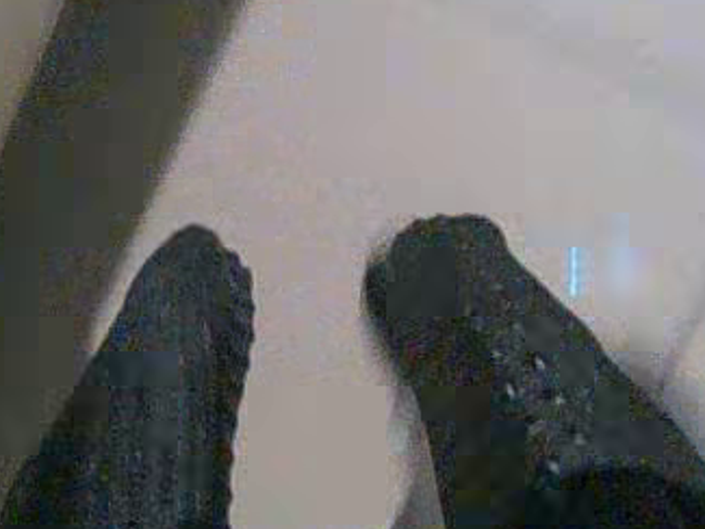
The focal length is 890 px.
At what distance from the camera does point (267, 139) appear? No need to be exact. Don't use digits.
Answer:
sixty-three centimetres
Please report the distance between the lens and point (495, 111). No need to be exact. Don't use digits.
Answer:
sixty centimetres
Which is closest to the camera between point (430, 37) and point (161, 393)?
Answer:
point (161, 393)
Camera-to-point (541, 170) range? No need to be exact. Don't use digits.
Answer:
sixty centimetres
Say the depth of point (647, 96). No need to be exact. Don't use digits.
Answer:
fifty-nine centimetres
In this image, is point (682, 302) over 80 centimetres away from the camera? (Y/N)
Answer:
N
how far between point (682, 302) and point (161, 393)
No need to be exact. Don't use digits.
Answer:
fifty-eight centimetres
